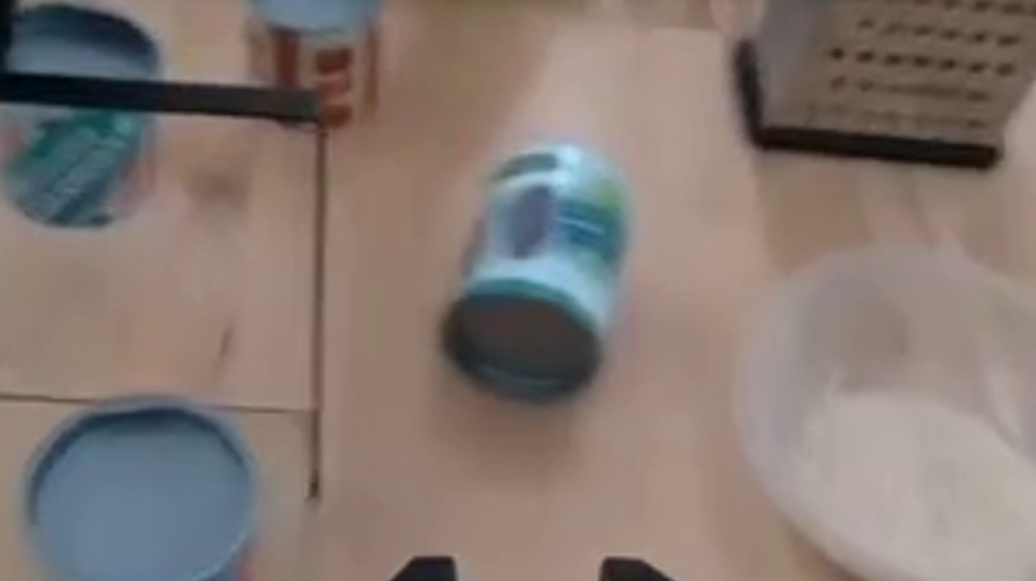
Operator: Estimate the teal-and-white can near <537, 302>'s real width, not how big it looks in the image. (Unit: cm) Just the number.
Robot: 5.8
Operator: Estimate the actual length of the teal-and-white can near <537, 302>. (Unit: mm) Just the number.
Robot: 102
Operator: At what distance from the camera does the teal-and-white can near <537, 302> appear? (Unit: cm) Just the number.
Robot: 41.8
